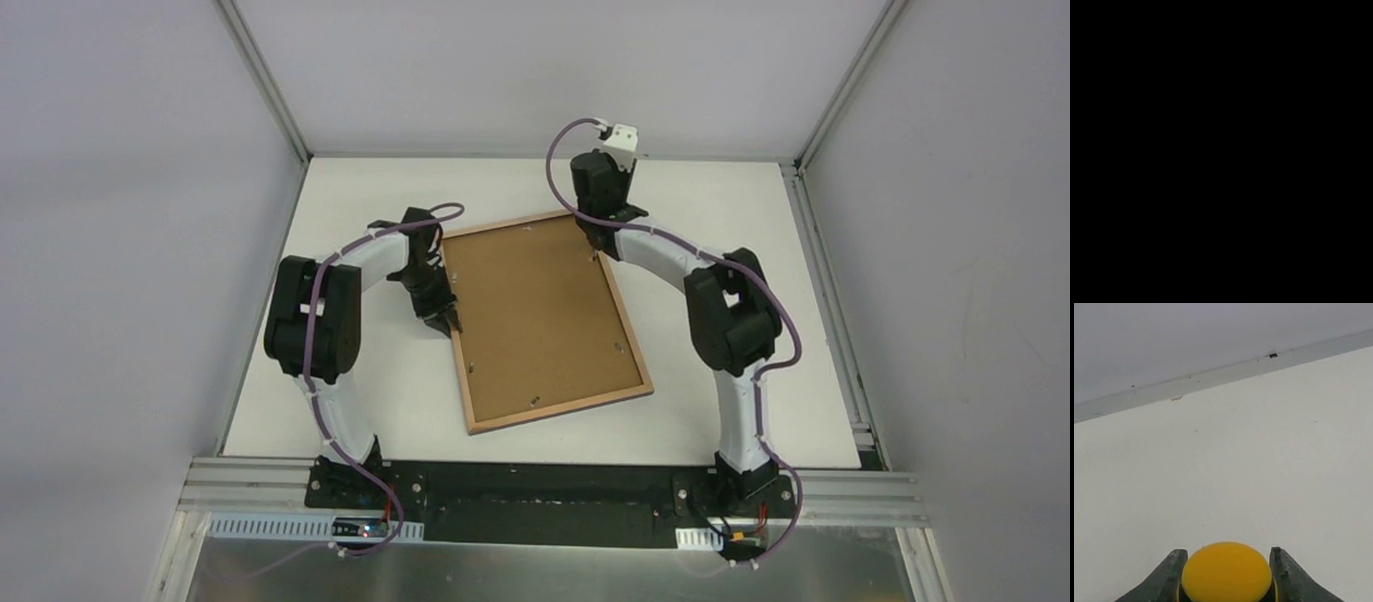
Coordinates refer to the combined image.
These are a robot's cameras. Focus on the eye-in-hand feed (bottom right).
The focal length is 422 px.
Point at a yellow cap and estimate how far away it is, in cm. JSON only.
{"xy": [1226, 578], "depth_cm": 10.5}
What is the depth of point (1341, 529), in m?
0.30
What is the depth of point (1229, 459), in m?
0.33
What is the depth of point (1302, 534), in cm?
30.3
